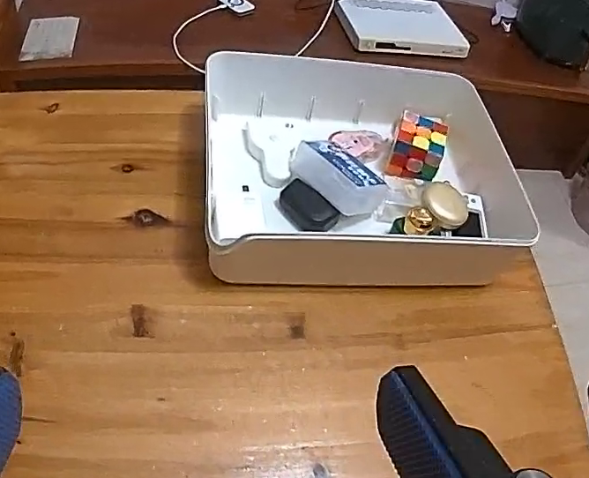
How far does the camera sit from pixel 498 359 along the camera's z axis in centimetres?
48.2

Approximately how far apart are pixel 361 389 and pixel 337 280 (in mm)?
100

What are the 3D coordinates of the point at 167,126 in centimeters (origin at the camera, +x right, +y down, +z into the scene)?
(-13.8, -12.5, 57.9)

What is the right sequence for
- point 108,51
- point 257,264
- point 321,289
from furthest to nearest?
point 108,51 → point 321,289 → point 257,264

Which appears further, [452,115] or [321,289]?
[452,115]

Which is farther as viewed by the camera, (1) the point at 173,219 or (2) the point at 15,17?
(2) the point at 15,17

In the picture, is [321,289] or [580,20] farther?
[580,20]

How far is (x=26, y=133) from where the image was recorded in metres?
0.537

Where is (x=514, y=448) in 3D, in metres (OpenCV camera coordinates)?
(0.203, 0.183, 0.431)

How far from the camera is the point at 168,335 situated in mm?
435

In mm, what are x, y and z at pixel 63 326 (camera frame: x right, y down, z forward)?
(-191, 75, 419)

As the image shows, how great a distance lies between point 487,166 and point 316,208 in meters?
0.200

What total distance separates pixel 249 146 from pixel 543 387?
38.8cm

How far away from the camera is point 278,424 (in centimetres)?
41.0

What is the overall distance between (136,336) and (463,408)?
29.0 centimetres

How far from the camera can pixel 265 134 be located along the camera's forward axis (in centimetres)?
56.9

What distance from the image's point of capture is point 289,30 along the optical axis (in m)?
1.237

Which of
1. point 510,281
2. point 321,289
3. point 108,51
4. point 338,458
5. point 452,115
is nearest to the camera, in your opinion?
point 338,458

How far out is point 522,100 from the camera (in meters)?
1.364

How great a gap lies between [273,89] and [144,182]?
0.581 feet

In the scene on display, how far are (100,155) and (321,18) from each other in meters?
0.934

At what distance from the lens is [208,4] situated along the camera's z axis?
1259 millimetres

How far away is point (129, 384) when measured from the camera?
0.404m
